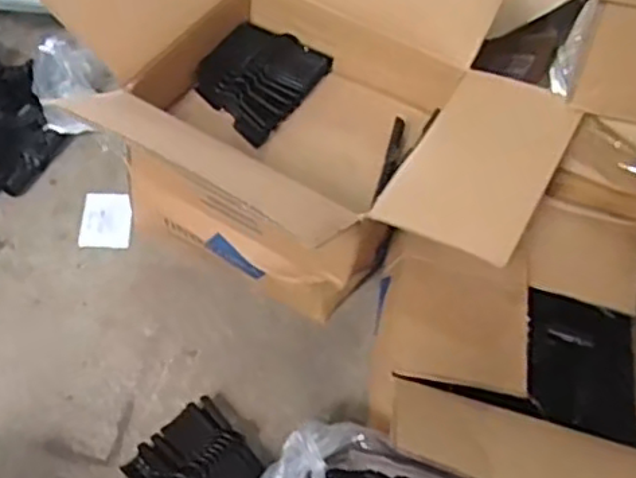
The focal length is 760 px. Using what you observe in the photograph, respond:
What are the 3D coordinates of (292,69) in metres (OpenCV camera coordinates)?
(-0.034, -0.215, 0.964)

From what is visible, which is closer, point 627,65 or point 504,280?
point 627,65

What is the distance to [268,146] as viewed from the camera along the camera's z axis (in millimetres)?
906

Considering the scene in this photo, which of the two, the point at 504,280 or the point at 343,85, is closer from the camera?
the point at 504,280

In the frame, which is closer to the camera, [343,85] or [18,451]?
[18,451]

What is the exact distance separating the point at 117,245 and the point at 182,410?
0.261 m

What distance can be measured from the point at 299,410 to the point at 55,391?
0.285 metres

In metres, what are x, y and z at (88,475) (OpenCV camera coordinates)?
(-0.251, 0.258, 0.806)

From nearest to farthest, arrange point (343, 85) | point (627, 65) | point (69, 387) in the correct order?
point (627, 65) → point (69, 387) → point (343, 85)

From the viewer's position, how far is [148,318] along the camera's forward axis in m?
0.932

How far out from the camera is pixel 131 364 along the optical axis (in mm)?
891

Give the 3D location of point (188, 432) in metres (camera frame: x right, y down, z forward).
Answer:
(-0.142, 0.212, 0.819)

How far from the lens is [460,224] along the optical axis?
749 mm

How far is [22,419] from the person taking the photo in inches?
32.99

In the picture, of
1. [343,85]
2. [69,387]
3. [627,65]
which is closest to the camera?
[627,65]

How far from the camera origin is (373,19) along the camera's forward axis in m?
0.924

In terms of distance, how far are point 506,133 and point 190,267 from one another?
0.428m

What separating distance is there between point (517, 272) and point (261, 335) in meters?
0.308

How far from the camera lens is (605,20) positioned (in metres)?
0.765

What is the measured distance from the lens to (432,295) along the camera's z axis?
33.33 inches

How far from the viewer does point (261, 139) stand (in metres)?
0.899

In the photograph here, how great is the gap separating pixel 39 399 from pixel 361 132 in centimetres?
50.1

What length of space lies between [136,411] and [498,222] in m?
0.451
